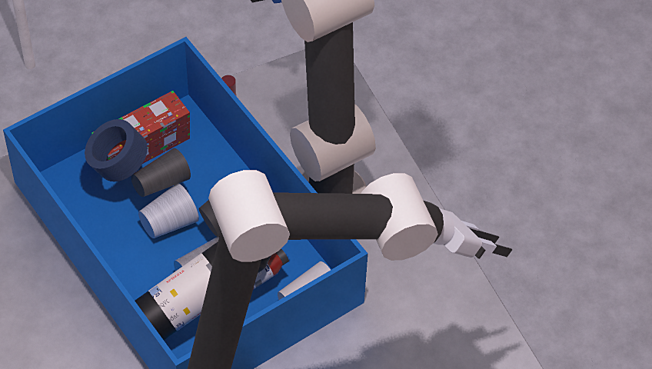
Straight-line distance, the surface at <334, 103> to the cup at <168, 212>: 1.3 feet.
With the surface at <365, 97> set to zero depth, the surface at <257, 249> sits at -3.3 feet.
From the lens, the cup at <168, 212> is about 10.5 feet away.
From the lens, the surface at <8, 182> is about 10.9 feet away.
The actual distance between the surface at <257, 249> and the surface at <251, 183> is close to 0.3 feet.
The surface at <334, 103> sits 9.8 feet from the camera.
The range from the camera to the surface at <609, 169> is 14.6 feet.
